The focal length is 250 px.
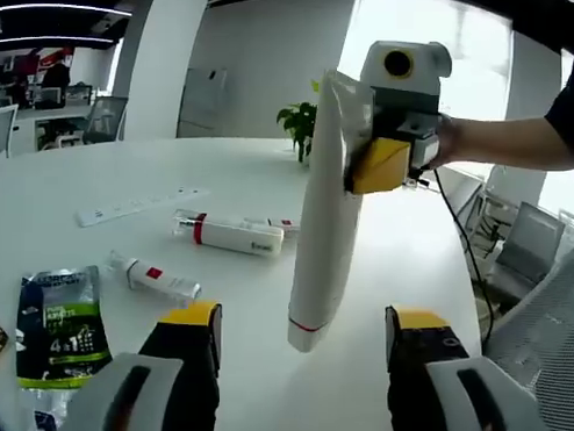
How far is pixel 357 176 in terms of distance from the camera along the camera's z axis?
0.367 feet

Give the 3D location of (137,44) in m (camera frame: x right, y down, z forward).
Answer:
(-1.639, -1.742, 1.762)

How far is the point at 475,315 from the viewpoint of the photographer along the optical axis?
0.282 metres

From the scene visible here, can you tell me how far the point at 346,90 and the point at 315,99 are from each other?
8.561 feet

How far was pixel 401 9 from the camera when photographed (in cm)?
165.9

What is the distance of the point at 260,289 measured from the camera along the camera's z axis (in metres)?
0.289

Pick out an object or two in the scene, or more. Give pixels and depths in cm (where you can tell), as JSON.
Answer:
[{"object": "green sachet", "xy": [62, 325]}, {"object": "tall white tube", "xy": [325, 221], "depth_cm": 11.8}, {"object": "power strip", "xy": [137, 206], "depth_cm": 39.4}]

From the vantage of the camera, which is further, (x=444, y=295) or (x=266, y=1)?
(x=266, y=1)

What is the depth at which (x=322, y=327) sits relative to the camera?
0.508ft

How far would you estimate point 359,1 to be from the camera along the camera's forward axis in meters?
1.845

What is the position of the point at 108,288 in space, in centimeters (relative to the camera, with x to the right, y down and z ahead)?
(-20.2, 8.6, 21.5)

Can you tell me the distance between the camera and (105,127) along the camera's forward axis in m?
1.452

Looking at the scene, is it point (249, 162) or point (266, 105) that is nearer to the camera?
point (249, 162)

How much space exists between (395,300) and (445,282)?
142 millimetres

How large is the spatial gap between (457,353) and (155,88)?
9.840ft

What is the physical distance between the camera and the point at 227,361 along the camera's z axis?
187 mm

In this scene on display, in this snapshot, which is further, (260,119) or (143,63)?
(260,119)

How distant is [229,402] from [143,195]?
1.372 ft
